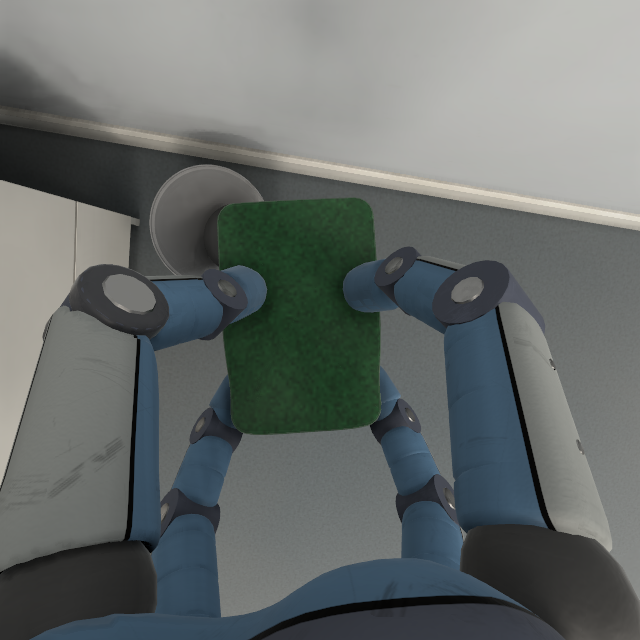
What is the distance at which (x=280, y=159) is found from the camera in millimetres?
802

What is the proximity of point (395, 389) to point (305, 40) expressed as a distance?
43.4 centimetres

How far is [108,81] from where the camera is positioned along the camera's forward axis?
0.56 metres

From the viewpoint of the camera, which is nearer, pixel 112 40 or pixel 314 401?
pixel 314 401

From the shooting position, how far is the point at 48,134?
0.85m

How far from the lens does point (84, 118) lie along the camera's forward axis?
0.76 m

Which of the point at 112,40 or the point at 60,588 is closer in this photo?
the point at 60,588

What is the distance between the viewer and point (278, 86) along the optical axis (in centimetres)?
49.2

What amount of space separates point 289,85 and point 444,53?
0.22m

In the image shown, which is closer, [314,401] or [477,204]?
[314,401]

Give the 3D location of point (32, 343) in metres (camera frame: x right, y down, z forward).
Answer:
(-0.499, 0.041, 0.566)

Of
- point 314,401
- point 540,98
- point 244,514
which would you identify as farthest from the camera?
point 244,514

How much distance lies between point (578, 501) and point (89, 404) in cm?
6.7

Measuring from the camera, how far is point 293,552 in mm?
1089

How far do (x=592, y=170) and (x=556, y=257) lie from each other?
39.4 centimetres

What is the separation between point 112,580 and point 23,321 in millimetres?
688

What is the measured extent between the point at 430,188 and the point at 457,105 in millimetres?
390

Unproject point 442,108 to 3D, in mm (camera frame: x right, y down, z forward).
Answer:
(182, -315, 485)

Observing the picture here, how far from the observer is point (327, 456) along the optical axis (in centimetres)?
103.7

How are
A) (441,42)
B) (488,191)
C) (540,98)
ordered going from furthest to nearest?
(488,191), (540,98), (441,42)

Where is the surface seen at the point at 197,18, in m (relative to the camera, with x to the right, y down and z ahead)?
(-0.140, -0.345, 0.373)

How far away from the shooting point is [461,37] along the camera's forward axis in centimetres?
34.3

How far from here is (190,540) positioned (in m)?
0.10
